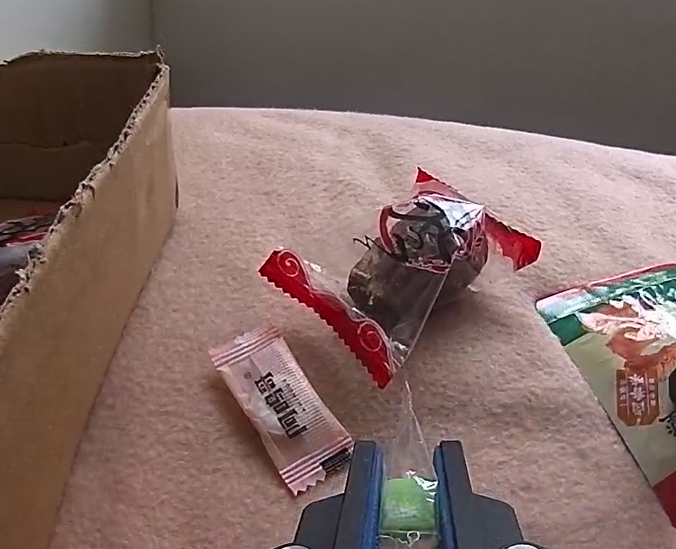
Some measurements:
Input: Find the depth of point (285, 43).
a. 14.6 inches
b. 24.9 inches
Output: b
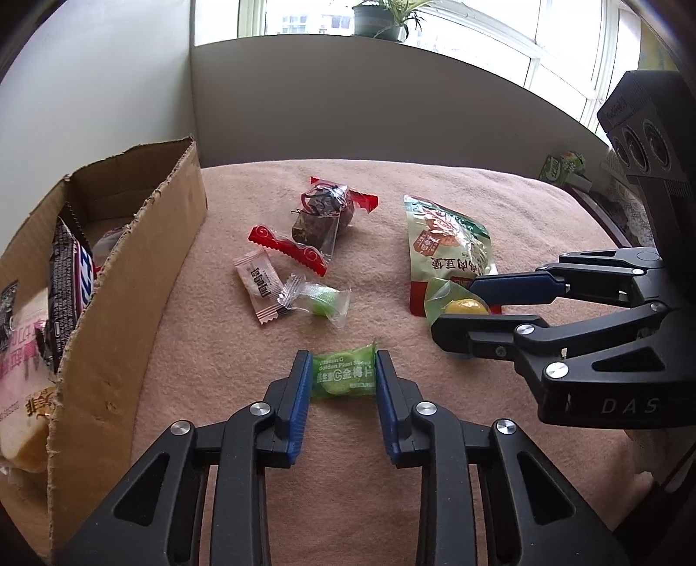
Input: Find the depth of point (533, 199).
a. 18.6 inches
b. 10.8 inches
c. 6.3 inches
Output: b
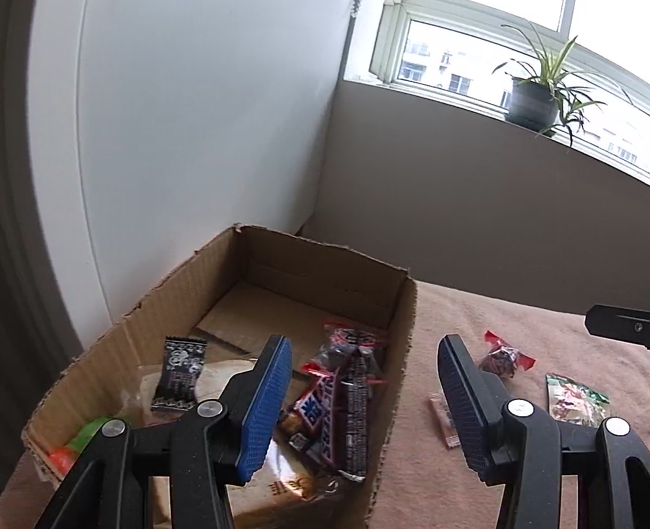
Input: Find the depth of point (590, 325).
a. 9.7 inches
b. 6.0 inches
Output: b
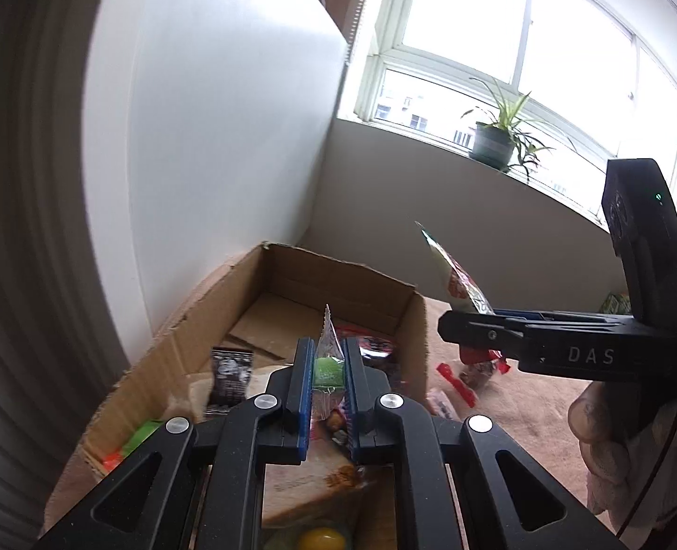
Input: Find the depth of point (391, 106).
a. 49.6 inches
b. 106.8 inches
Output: a
